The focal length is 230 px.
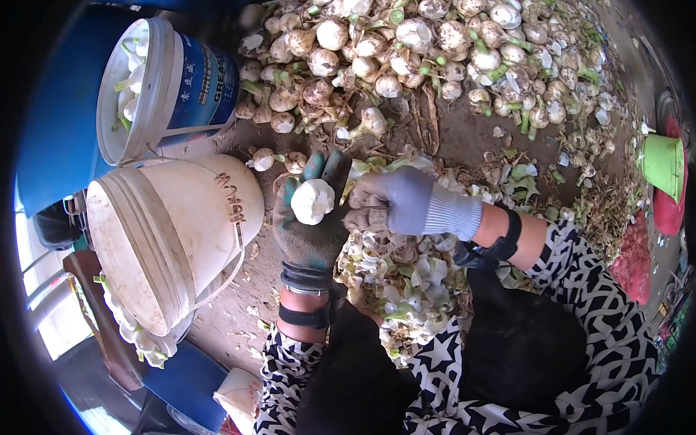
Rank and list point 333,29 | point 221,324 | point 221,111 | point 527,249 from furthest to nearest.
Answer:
point 221,324
point 221,111
point 333,29
point 527,249

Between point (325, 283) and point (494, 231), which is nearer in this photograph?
point (494, 231)

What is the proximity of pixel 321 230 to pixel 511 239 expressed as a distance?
9.21 inches

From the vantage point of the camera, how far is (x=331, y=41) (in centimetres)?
30.1

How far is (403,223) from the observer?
0.234 m

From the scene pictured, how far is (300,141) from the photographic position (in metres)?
0.478

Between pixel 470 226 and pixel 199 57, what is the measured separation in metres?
0.509

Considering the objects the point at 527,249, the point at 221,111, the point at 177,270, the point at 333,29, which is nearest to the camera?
the point at 527,249

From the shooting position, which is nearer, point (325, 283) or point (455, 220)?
point (455, 220)

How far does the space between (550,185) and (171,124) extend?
845 mm

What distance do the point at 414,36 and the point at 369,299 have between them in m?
0.562

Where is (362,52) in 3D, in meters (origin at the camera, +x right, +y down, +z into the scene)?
(0.020, -0.261, 0.287)

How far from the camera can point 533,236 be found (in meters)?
0.203

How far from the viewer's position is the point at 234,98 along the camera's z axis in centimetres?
41.6

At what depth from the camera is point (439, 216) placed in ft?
0.745

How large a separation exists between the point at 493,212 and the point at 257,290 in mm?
671

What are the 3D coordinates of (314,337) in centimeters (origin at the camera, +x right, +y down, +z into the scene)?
(-4.9, 17.2, 28.9)

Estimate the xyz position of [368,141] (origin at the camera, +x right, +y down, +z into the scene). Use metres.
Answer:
(0.042, -0.159, 0.457)

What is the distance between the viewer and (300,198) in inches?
9.87

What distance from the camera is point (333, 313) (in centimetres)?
34.6

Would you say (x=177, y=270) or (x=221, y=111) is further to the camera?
(x=221, y=111)

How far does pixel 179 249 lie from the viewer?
25.4 centimetres

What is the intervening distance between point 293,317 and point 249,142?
1.353 feet
